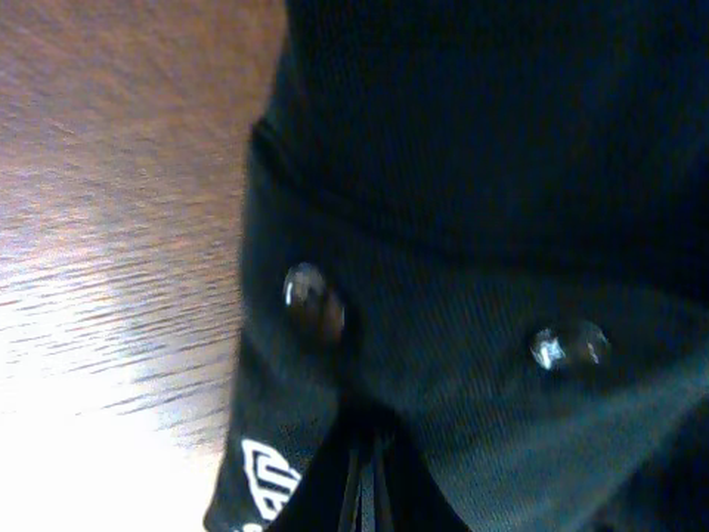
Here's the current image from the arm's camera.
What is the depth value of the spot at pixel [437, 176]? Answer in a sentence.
The spot at pixel [437, 176] lies at roughly 11.4cm from the camera.

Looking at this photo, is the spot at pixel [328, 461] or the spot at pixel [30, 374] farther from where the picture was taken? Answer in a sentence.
Between the spot at pixel [328, 461] and the spot at pixel [30, 374], the one lying at greater depth is the spot at pixel [30, 374].

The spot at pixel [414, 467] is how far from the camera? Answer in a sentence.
Looking through the camera, the spot at pixel [414, 467] is about 6.9cm away.

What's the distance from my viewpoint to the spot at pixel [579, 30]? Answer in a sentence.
The estimated depth of the spot at pixel [579, 30] from the camera is 10.9cm.

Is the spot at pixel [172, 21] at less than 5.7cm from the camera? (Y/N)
N

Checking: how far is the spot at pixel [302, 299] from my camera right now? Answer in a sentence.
The camera sees the spot at pixel [302, 299] at a depth of 11.5cm.

